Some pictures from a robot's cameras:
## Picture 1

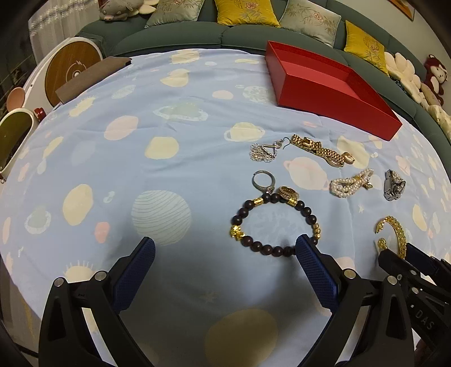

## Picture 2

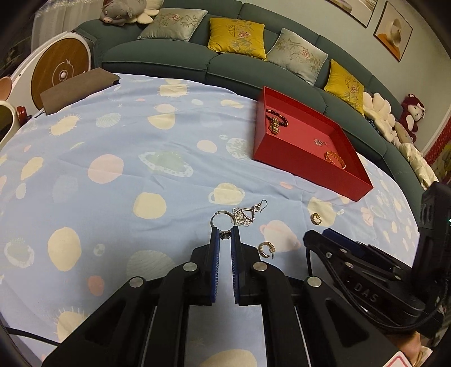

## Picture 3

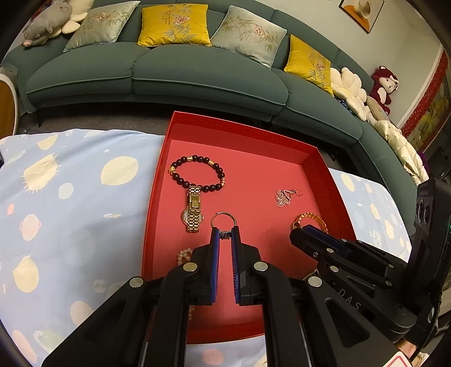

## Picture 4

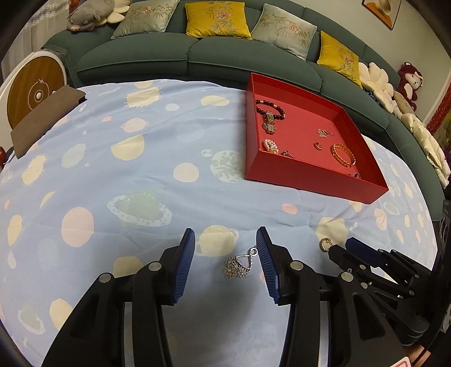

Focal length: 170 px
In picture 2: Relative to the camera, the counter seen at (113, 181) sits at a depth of one hundred sixty-eight millimetres.
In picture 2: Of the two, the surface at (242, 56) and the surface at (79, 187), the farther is the surface at (242, 56).
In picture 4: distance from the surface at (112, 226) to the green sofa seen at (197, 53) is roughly eight hundred twenty-nine millimetres
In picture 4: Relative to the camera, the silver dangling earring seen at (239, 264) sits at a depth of one hundred fifty-three millimetres.
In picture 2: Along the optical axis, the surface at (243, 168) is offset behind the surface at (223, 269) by eighty-nine millimetres.
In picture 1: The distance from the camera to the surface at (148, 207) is one hundred thirty-two millimetres.
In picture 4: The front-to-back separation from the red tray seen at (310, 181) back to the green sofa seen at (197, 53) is four hundred thirty-four millimetres.
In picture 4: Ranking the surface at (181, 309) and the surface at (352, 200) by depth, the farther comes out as the surface at (352, 200).
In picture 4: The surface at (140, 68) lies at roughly six hundred thirty-seven millimetres from the camera.
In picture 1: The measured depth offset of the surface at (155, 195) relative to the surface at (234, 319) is forty-three millimetres.
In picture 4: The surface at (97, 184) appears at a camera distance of one hundred sixty-three millimetres.
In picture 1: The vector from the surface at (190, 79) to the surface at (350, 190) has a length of two hundred seventy-four millimetres.
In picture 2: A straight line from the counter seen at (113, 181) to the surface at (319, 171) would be two hundred eighty-six millimetres long.
